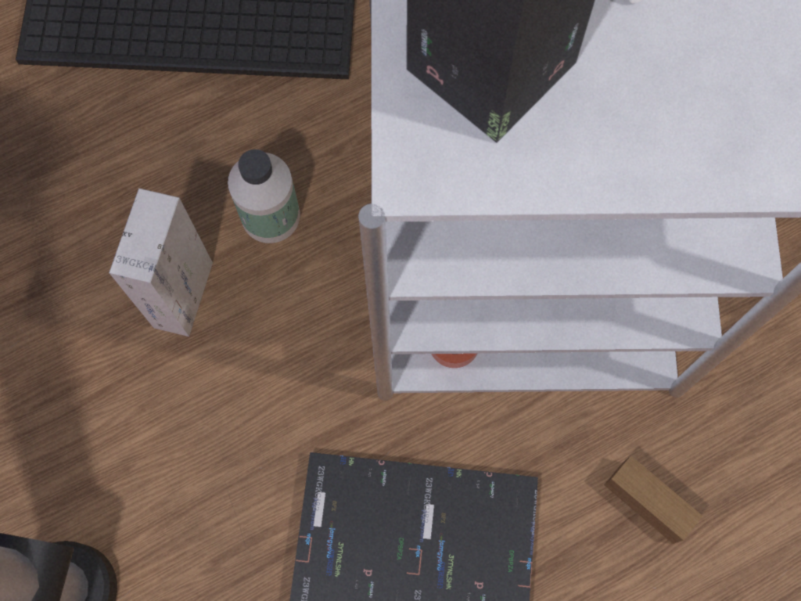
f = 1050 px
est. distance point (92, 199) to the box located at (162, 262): 9.0 inches
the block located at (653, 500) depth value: 37.5 inches
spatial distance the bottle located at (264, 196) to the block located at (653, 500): 17.9 inches
